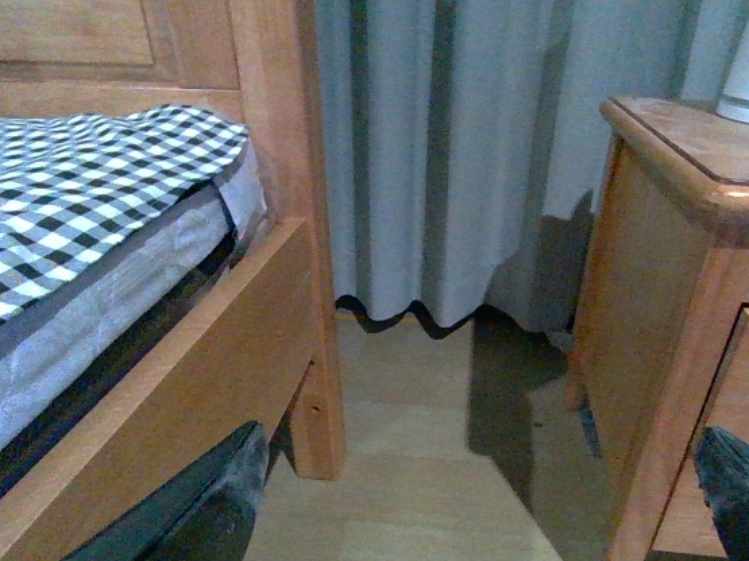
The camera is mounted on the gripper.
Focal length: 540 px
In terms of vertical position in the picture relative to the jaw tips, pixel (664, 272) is further up.
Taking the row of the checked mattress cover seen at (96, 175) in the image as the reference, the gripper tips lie below it.
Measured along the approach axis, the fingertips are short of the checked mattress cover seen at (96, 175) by 26.7 cm.
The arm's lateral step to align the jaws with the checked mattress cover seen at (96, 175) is 22.2 cm left.
